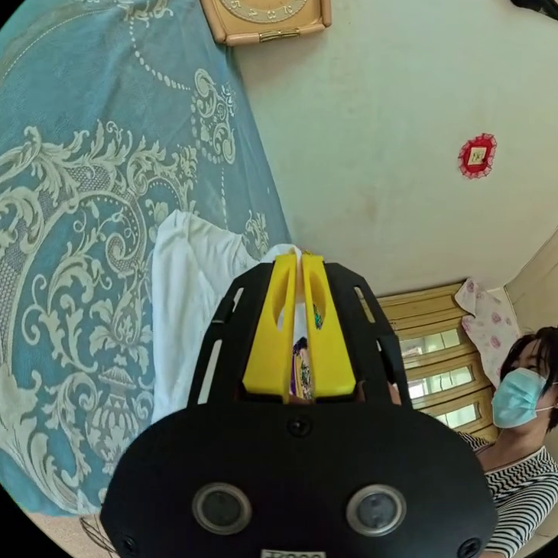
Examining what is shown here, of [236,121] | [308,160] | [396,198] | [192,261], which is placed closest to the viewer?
[192,261]

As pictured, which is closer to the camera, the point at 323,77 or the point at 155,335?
the point at 155,335

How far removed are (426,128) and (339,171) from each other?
54.6 cm

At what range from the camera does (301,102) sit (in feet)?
2.436

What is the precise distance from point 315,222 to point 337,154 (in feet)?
1.649

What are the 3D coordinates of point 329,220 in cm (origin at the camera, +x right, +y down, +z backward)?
(33.2, -39.0, -137.5)

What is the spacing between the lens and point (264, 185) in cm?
89.9

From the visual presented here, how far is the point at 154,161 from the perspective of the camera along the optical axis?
0.283 m

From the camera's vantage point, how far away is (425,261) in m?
1.752

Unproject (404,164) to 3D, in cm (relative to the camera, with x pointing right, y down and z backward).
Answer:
(69.8, -63.7, -96.8)

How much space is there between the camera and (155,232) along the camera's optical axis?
11.54 inches

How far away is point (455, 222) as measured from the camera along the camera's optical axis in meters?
1.294

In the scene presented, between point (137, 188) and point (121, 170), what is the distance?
3.7 cm

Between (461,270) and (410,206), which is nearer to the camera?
(410,206)

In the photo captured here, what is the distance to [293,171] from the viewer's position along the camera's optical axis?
1.066m

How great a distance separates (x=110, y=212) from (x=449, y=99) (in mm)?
1350

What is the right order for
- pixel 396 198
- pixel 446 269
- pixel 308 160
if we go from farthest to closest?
pixel 446 269
pixel 396 198
pixel 308 160

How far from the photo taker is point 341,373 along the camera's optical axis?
66 mm

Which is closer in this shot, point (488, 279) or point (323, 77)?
point (323, 77)

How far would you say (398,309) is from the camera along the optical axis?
220.4 cm

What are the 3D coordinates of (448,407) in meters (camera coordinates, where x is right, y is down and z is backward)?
(1.697, 1.378, -1.556)

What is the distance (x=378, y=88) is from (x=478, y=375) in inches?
108.42

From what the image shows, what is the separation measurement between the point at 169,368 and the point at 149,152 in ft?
1.042
